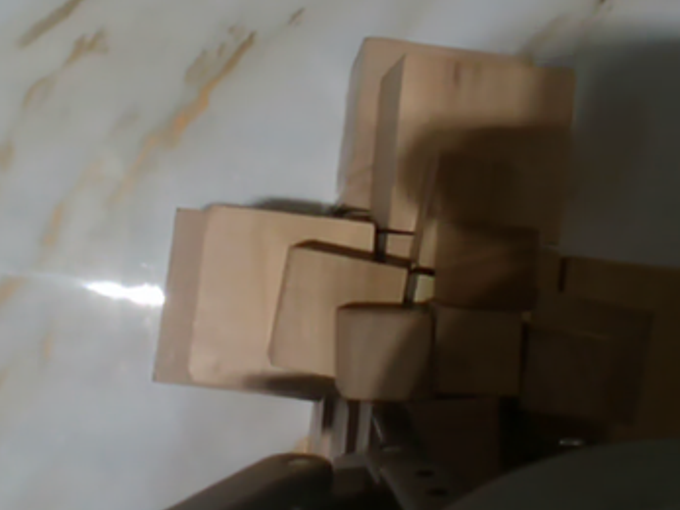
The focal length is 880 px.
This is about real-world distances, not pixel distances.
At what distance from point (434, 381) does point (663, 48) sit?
0.227 meters

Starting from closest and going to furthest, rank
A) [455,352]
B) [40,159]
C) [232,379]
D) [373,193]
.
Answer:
[455,352] → [232,379] → [373,193] → [40,159]

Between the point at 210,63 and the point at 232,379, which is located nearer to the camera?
the point at 232,379

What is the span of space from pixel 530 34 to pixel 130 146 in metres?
0.168

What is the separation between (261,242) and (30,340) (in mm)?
149

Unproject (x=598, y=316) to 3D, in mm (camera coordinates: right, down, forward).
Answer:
(63, 15, 219)

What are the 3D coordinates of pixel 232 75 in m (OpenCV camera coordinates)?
(-0.043, -0.072, 0.352)

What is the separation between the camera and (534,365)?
0.206 metres

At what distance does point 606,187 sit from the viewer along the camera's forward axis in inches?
14.40

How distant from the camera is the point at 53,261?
13.68 inches

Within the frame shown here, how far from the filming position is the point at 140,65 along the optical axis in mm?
349

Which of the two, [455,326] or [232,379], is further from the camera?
[232,379]

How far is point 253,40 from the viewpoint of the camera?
1.157 ft

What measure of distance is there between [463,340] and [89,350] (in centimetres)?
19.5

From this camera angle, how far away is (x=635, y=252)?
14.45 inches

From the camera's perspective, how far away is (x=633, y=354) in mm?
217

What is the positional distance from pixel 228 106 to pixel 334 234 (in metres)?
0.128

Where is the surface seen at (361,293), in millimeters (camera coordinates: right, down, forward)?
(5, 9, 219)

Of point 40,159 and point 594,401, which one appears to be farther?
point 40,159

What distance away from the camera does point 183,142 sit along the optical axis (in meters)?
0.351

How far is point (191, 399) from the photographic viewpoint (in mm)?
353

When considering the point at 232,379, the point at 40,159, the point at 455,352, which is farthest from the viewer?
the point at 40,159

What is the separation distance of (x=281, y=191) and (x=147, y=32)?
3.26 inches
